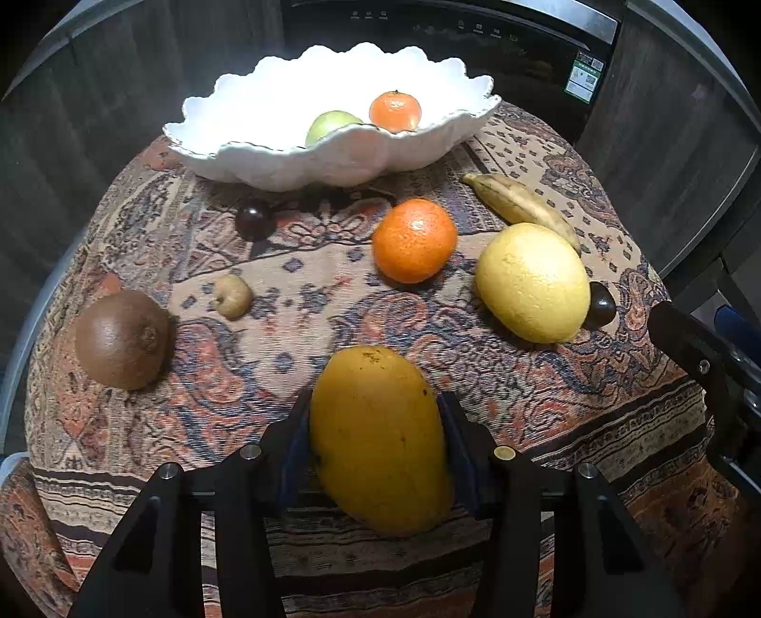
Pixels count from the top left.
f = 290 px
Query: Which of the two, the green apple or the patterned cloth near x=600, y=398, is further from the camera? Return JSON.
Result: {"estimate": "green apple"}
Query: The mandarin near x=416, y=239 — how wide is it in reality in meters? Return JSON.
Result: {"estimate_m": 0.036}
Query: please estimate depth for the brown kiwi
(Unit: meters) Return JSON.
Result: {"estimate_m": 0.106}
